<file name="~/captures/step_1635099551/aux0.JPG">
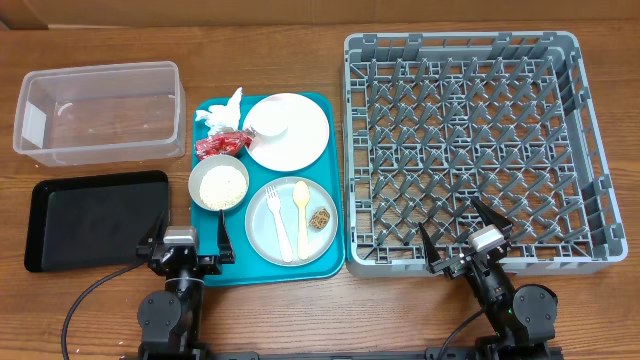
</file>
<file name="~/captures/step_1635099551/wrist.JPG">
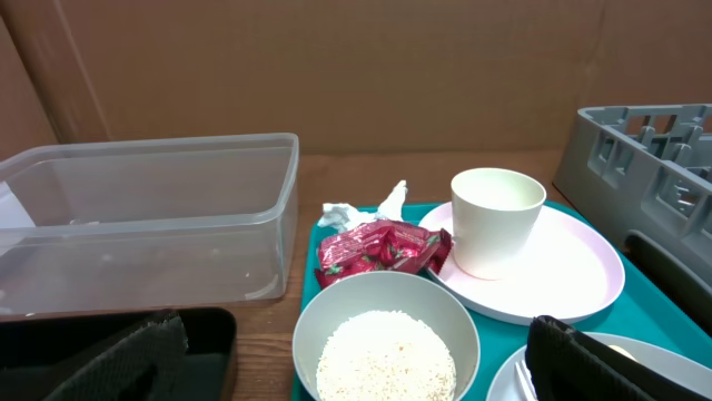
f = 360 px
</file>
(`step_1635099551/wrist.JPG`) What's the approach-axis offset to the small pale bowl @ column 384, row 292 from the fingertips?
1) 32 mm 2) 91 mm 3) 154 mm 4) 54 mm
3
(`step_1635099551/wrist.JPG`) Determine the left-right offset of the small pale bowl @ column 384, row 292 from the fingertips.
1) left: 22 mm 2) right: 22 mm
2
